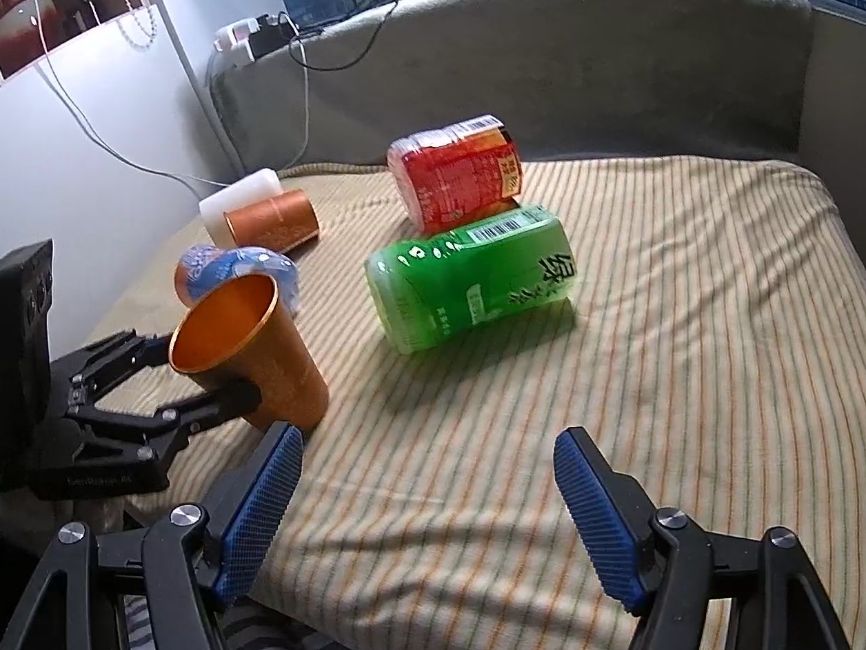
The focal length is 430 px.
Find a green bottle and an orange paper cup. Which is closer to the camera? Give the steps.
Green bottle: pixel (489, 269), depth ≈ 23.3 cm
Orange paper cup: pixel (255, 331), depth ≈ 18.8 cm
Depths: 18.8 < 23.3
Closer: orange paper cup
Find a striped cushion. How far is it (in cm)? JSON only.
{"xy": [722, 347], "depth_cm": 20.0}
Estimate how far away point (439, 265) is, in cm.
23.0
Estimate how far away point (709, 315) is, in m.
0.22
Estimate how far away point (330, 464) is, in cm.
22.3
